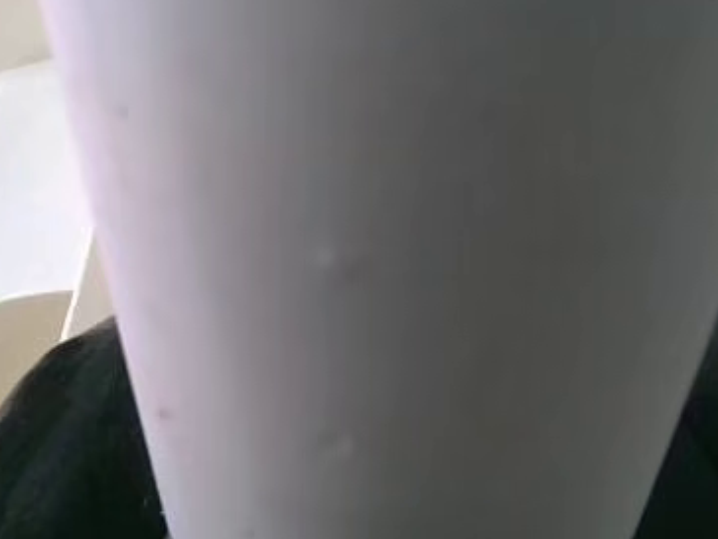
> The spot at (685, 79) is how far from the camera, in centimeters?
4.3 cm
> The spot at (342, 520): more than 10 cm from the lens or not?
no
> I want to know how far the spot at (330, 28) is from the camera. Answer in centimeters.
4.0 cm
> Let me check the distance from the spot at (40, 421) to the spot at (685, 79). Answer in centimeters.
5.4 cm
